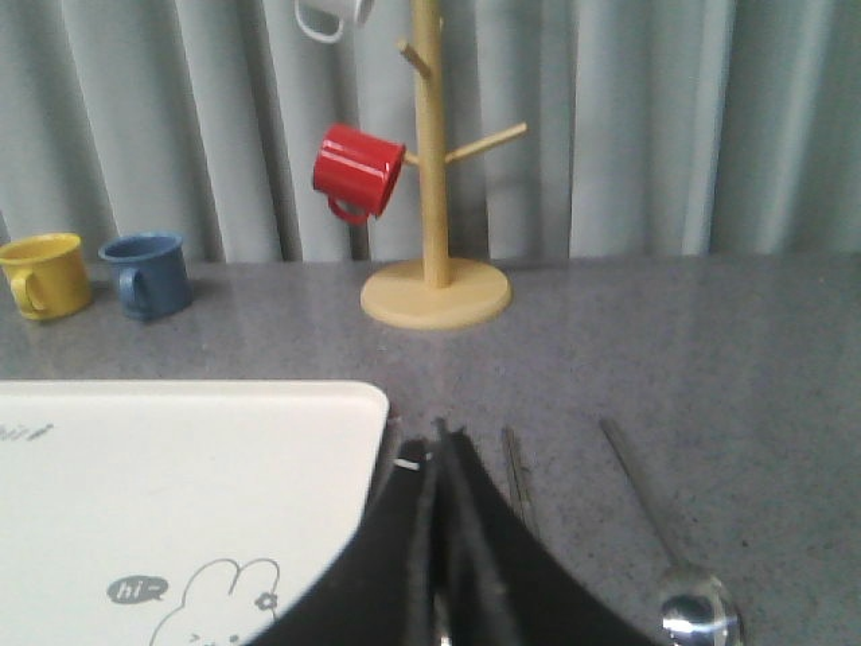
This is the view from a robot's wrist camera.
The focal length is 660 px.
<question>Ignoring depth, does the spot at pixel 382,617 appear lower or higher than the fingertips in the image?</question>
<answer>lower</answer>
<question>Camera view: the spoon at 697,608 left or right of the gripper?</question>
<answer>right</answer>
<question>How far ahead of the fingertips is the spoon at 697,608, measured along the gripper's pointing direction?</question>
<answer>6.1 in</answer>
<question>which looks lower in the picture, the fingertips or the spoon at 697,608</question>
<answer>the spoon at 697,608</answer>
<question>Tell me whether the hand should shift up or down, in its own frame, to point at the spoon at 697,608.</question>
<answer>down</answer>
